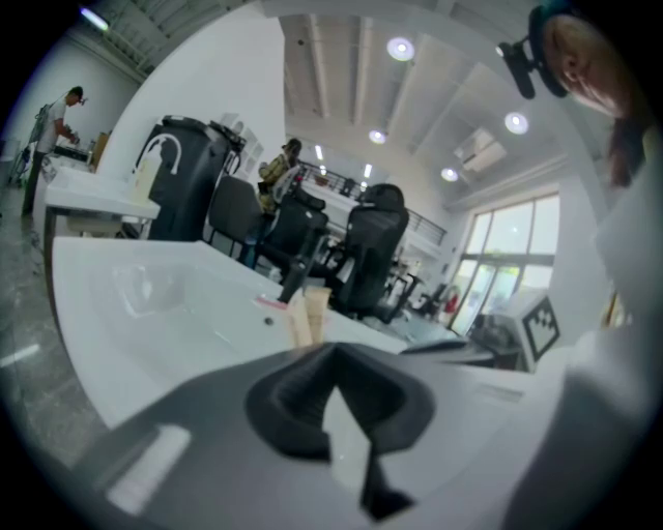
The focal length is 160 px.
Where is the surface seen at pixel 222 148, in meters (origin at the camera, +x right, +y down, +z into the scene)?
(-0.783, -0.822, 0.804)

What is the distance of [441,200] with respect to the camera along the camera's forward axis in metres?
5.341

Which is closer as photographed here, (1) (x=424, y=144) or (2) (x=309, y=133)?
(1) (x=424, y=144)

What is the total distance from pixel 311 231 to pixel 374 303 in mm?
681

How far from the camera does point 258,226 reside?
1.034 meters

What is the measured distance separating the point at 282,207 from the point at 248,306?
126.8 centimetres

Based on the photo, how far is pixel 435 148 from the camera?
4.396 meters

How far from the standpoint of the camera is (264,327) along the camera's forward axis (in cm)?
26.9

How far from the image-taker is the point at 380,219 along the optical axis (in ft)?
2.838

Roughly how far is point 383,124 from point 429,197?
11.391 feet

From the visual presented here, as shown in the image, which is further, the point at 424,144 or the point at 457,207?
the point at 457,207

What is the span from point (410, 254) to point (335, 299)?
5755mm

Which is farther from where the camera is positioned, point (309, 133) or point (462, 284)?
point (309, 133)

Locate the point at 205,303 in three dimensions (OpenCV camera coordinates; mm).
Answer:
(-226, 69, 226)

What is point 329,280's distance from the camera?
107.4cm

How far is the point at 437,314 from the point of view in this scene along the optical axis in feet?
13.827

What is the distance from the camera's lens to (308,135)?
5225 millimetres

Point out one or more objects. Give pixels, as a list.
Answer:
- packets [308, 316]
